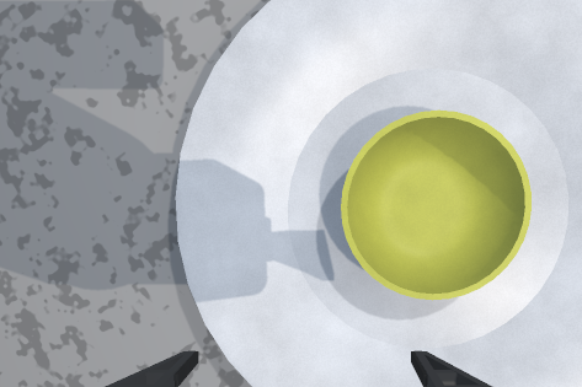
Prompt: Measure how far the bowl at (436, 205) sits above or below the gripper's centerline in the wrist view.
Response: 5.4 centimeters up.

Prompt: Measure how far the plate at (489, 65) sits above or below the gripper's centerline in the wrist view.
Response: 12.4 centimeters up.

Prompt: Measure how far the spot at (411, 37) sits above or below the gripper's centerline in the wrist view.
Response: 13.8 centimeters up.

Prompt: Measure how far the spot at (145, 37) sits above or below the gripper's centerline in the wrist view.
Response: 14.3 centimeters up.

